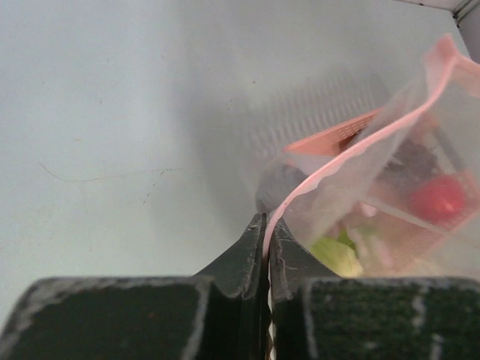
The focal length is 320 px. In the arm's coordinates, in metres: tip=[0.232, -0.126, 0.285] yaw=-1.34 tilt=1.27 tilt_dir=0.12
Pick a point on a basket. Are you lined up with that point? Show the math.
Basket: at (337, 135)
Spot straight below the gripper: (193, 277)
Gap right in the image ≈ 0.185 m
Gap up in the image ≈ 0.200 m
Image right, in the arm's axes = (cos(yaw), sin(yaw)) = (cos(-1.34), sin(-1.34)) = (0.229, -0.973)
Image up, in the arm's axes = (-sin(yaw), cos(yaw)) = (0.973, 0.229)
Move = gap right · image right + gap up · image up = 0.185 · (0.229, -0.973) + 0.200 · (0.973, 0.229) = (0.237, -0.134) m
Goal = tip + move = (0.232, -0.126) + (0.237, -0.134) = (0.469, -0.260) m
Distance to move = √(0.237² + (-0.134)²) = 0.272 m
Lined up (within 0.02 m)? 0.272 ≥ 0.02, so no
